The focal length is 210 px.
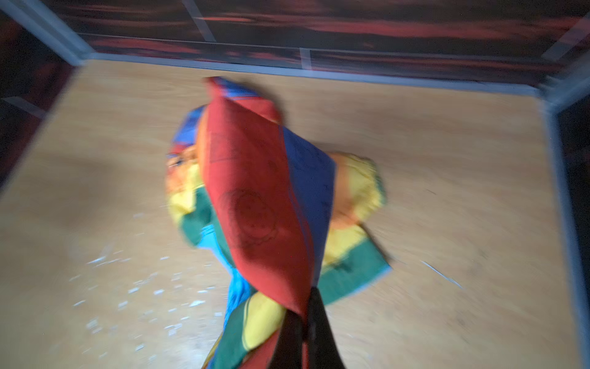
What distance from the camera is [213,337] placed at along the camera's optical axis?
334 mm

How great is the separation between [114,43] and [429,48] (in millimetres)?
766

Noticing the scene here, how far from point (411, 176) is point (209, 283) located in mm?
405

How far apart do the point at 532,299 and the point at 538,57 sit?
0.382 meters

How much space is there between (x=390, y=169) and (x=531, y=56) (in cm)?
30.5

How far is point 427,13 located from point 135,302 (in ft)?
2.227

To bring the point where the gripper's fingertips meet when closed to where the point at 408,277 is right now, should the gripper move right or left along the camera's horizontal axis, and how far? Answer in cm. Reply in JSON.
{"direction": "right", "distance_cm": 18.2}

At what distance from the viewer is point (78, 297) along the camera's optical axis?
0.380m

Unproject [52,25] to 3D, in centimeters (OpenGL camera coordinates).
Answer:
(-61.0, 37.1, -51.8)

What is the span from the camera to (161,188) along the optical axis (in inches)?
16.84

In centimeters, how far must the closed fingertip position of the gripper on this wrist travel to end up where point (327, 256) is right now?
27.2

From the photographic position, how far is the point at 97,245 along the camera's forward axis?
1.332 feet

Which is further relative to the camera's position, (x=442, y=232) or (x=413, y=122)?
(x=413, y=122)

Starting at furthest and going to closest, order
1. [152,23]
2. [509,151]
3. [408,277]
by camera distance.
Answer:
[152,23] > [509,151] > [408,277]

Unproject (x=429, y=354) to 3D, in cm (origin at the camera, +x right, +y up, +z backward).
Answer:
(19.4, -22.9, -29.7)

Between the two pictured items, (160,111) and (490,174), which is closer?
(490,174)

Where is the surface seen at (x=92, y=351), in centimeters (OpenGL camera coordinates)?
(-34.3, -26.5, -34.9)

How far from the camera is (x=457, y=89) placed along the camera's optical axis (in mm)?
429

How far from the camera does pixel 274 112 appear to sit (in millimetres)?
446

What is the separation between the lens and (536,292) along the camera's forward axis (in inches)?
12.11

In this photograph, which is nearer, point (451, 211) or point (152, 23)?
point (451, 211)

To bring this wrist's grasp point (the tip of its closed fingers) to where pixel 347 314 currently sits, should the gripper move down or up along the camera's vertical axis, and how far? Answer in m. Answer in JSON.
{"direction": "down", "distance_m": 0.141}

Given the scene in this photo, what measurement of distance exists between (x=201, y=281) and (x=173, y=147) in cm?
25.3

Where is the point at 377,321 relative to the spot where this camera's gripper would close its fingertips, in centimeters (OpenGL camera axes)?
(12.6, -14.7, -22.2)

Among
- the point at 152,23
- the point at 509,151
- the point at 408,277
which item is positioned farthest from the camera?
the point at 152,23

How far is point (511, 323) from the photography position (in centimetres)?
30.0

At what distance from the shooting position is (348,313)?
32.5 cm
